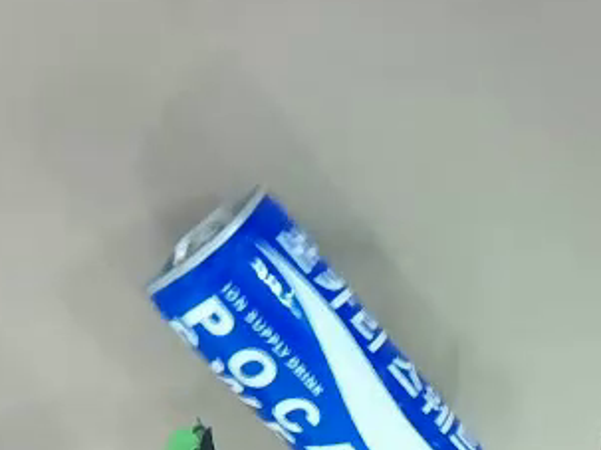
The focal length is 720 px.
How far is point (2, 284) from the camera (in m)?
0.229
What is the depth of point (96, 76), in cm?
22.5
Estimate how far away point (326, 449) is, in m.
0.214
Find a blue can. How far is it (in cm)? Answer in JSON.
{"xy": [248, 290], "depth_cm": 19.8}
